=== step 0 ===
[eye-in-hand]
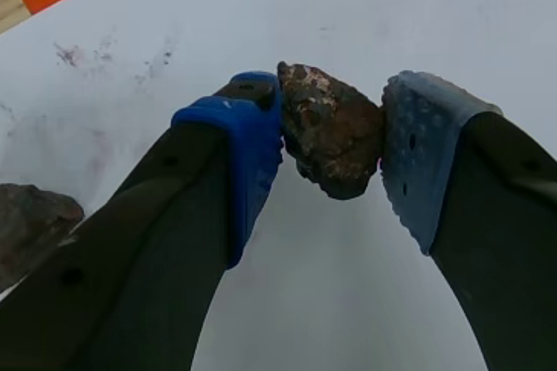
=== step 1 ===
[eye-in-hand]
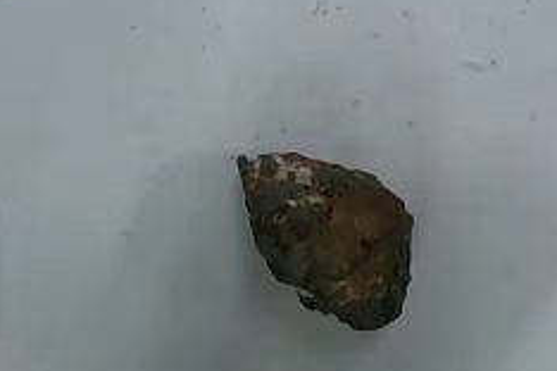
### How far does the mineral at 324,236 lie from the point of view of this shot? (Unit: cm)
10.8

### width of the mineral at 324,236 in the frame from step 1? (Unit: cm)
2.0

